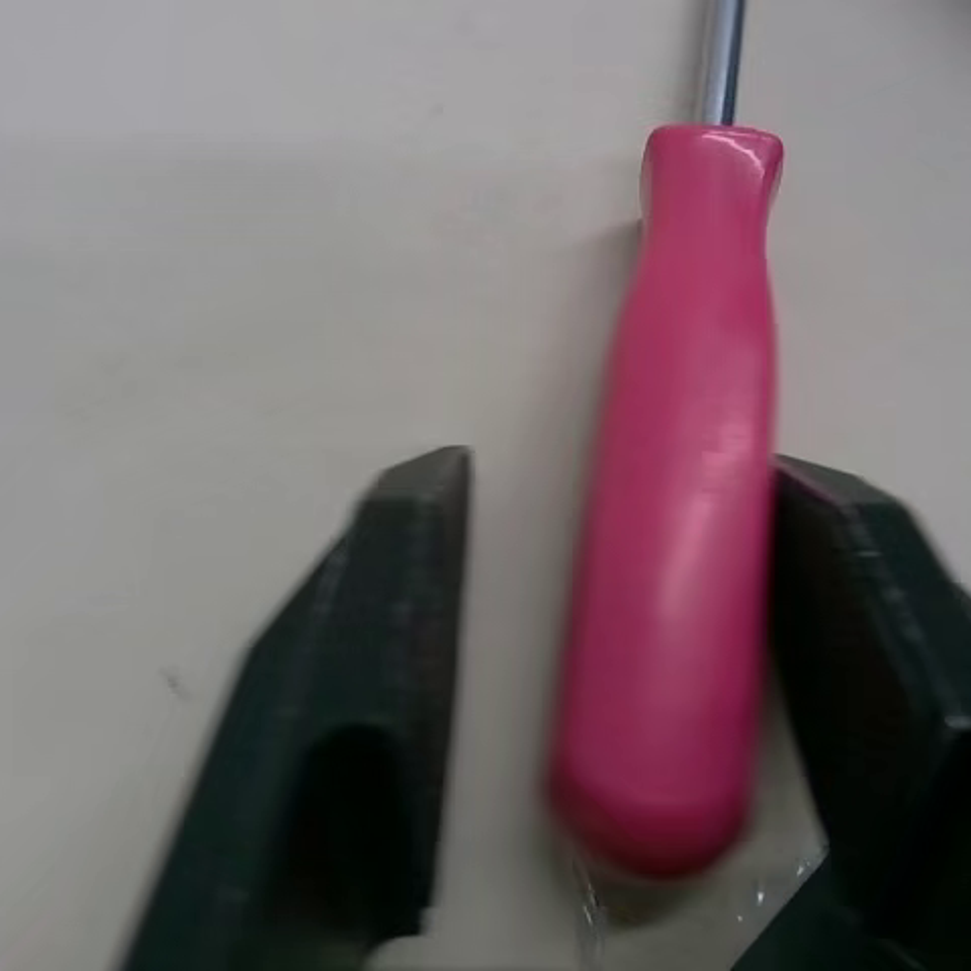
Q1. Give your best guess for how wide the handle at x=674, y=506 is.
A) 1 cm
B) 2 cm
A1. B

